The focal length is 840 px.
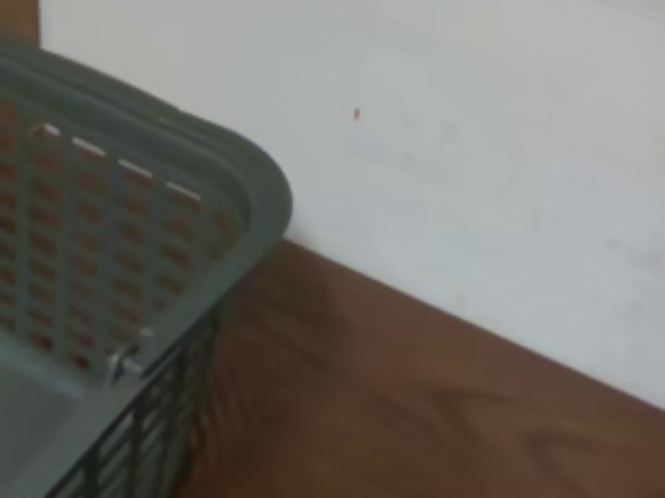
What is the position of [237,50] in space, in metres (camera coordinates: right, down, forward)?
(-0.084, -0.176, 0.732)

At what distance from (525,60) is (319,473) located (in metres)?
0.352

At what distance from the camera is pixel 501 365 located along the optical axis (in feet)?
2.489

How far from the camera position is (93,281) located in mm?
581

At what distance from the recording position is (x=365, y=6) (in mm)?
656

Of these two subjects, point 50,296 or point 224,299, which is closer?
point 224,299

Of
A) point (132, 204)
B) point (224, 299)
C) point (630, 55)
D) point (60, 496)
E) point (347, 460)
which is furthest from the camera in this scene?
point (347, 460)

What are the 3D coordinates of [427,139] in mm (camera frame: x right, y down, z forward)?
(80, -93, 703)

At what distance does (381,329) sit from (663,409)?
0.867 ft

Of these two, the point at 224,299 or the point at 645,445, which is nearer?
the point at 224,299

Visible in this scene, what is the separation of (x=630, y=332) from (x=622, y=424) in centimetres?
8.1

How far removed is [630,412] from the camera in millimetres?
745

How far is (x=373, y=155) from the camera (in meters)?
0.735

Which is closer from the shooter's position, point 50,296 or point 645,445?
point 50,296

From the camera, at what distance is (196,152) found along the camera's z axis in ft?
1.561

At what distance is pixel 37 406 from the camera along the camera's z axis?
63.3 centimetres

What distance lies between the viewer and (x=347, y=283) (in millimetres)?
805

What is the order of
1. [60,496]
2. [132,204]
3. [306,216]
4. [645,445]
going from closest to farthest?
[60,496], [132,204], [645,445], [306,216]

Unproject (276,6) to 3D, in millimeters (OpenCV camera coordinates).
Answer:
(-47, -203, 690)

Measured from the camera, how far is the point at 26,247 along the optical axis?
0.593 metres

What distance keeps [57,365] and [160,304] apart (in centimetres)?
14.8

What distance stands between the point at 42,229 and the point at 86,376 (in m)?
0.131

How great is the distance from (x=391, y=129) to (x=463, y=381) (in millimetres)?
229
